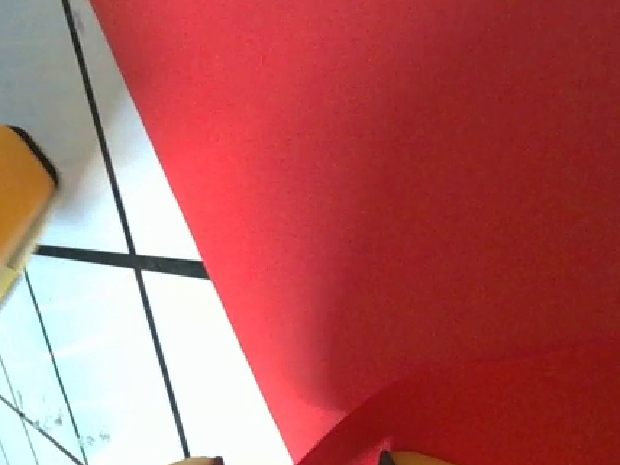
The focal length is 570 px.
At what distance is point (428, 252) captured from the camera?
76 millimetres

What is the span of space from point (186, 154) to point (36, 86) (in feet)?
0.235

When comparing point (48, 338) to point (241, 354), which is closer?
point (241, 354)

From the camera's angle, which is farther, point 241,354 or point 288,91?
point 241,354

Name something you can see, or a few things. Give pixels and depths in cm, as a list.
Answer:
- sheet [451, 164]: 7.0 cm

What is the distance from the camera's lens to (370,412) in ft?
0.296

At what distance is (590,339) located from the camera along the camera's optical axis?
0.063 meters

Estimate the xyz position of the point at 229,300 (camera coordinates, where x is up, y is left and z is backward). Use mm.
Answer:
(-14, 16, -115)

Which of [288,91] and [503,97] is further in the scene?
[288,91]

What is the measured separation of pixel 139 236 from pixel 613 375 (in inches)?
4.16

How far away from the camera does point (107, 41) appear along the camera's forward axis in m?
0.121

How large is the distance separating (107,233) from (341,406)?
8.4 centimetres

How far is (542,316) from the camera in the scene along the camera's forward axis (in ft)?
0.219

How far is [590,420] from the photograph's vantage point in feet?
0.217

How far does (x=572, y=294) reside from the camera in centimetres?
6.4

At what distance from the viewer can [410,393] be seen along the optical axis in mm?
84

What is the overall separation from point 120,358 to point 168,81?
3.71 inches

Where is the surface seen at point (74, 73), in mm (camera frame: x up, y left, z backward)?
(38, 56, -137)
